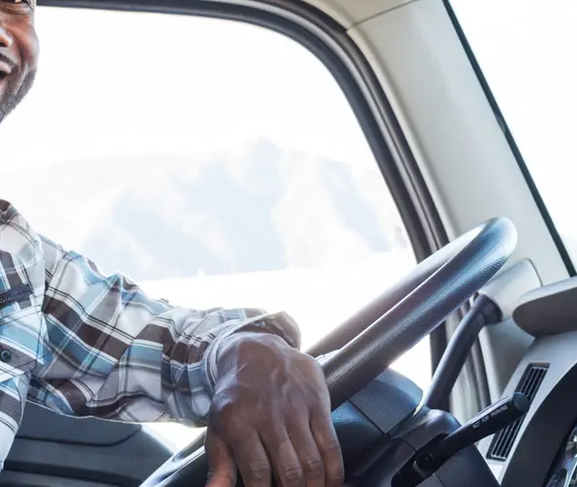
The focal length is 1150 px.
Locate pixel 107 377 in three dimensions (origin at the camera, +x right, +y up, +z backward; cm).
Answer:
(-25, -19, -157)

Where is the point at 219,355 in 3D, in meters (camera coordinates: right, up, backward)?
(-0.08, -0.14, -1.41)

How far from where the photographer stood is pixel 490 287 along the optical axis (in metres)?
2.16

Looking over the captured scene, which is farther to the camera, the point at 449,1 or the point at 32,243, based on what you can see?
the point at 449,1

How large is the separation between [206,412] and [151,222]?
79cm

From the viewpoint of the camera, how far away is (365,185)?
2.33 meters

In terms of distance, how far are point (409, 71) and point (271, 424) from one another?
3.92ft

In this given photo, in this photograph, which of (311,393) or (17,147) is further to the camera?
(17,147)

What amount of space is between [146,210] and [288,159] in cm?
30

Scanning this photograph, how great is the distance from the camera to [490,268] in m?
1.28

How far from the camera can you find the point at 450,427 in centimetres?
142

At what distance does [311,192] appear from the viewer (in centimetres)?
229

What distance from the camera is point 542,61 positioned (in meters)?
2.24

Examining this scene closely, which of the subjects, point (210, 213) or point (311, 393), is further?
point (210, 213)

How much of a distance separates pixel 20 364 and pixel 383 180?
1.03 m

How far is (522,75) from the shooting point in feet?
7.43

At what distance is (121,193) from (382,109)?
0.54 m

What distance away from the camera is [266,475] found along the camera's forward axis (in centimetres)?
119

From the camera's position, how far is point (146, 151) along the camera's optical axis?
2255 millimetres

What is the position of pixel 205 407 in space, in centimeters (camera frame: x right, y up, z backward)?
(-11, -22, -150)

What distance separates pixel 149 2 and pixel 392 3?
0.47m

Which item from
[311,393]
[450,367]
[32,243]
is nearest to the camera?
[311,393]

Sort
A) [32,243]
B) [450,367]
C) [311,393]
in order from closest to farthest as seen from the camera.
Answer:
[311,393]
[32,243]
[450,367]
